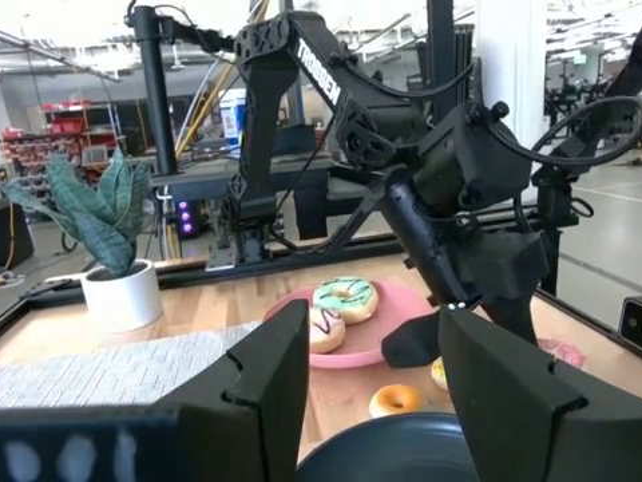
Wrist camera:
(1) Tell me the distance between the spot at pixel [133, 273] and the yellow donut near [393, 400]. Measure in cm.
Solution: The real-world distance between the spot at pixel [133, 273] and the yellow donut near [393, 400] is approximately 41.3 centimetres.
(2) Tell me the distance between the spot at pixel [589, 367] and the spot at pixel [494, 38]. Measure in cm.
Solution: The real-world distance between the spot at pixel [589, 367] and the spot at pixel [494, 38] is approximately 321.1 centimetres.
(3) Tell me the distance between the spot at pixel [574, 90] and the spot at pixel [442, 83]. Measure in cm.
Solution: The real-world distance between the spot at pixel [574, 90] and the spot at pixel [442, 83] is approximately 359.8 centimetres.
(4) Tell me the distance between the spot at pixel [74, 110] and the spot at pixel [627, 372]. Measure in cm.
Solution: The real-world distance between the spot at pixel [74, 110] and the spot at pixel [627, 372] is approximately 426.9 centimetres.
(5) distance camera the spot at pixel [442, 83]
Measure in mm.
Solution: The estimated depth of the spot at pixel [442, 83] from the camera is 706 millimetres.
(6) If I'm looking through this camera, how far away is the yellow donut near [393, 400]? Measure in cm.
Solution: Relative to the camera, the yellow donut near [393, 400] sits at a depth of 36.0 centimetres.
